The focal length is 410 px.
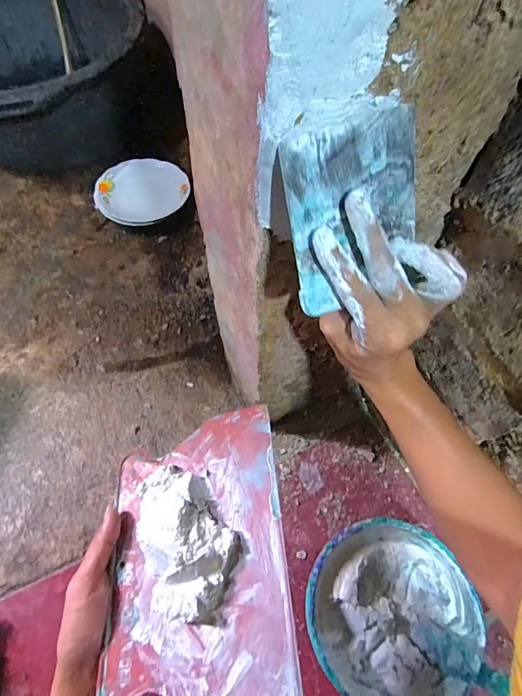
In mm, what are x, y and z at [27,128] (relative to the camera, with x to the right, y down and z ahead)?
(-558, -523, 969)

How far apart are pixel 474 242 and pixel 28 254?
0.880 m

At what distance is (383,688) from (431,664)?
0.064 meters

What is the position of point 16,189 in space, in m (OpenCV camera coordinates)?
(-0.597, -0.388, 0.993)

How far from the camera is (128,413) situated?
0.669 metres

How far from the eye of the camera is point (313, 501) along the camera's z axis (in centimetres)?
60.4

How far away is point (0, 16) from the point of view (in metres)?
1.043

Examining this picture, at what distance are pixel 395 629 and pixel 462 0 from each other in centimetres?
61.7

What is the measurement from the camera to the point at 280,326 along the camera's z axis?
393 millimetres

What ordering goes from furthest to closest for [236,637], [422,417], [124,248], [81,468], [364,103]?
[124,248]
[81,468]
[422,417]
[236,637]
[364,103]

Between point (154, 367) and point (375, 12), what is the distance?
2.071 feet

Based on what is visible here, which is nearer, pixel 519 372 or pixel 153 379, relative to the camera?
pixel 519 372

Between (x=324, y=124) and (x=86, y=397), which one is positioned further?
(x=86, y=397)

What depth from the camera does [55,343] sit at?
76.1 centimetres

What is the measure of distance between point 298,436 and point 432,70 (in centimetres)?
53.0

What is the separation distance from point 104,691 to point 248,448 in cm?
18.9

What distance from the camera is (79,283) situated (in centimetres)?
84.2

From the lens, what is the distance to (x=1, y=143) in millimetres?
993

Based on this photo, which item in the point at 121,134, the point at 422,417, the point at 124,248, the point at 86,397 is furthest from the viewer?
the point at 121,134

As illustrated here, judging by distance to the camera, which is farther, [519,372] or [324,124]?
[519,372]

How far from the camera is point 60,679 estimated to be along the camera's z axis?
289 mm

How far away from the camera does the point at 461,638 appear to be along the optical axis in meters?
0.473

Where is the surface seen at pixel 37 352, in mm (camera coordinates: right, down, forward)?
(-411, 9, 747)
